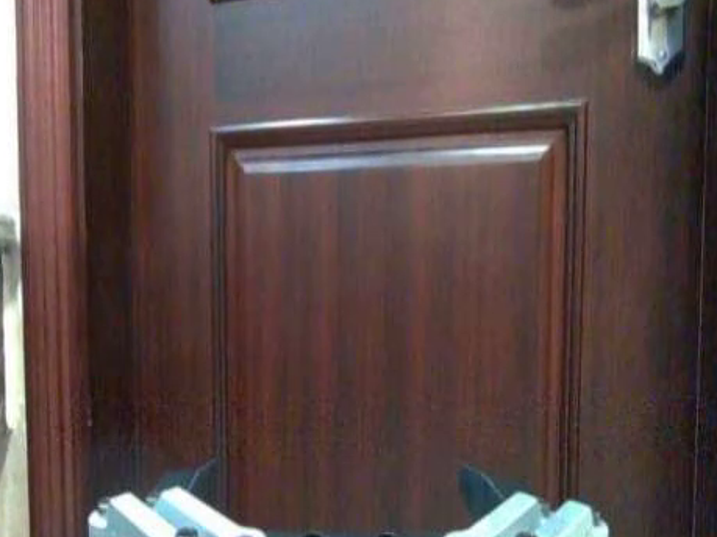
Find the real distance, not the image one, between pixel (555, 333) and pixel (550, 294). About 3.3 centimetres
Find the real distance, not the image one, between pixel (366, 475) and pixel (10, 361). About 43.3 centimetres
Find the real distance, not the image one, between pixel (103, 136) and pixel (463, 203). About 43.1 centimetres
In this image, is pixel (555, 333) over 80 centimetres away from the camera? No
